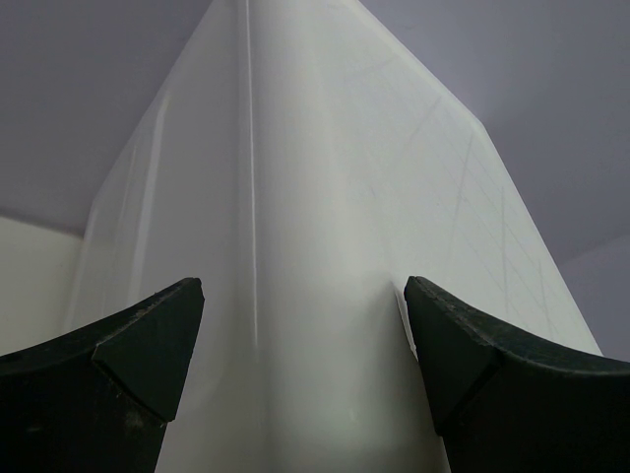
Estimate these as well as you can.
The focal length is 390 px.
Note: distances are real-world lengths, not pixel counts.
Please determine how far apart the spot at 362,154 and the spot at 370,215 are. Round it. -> 4 cm
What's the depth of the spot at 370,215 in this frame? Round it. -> 16 cm
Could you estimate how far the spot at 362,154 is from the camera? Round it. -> 18 cm
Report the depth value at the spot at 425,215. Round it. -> 20 cm
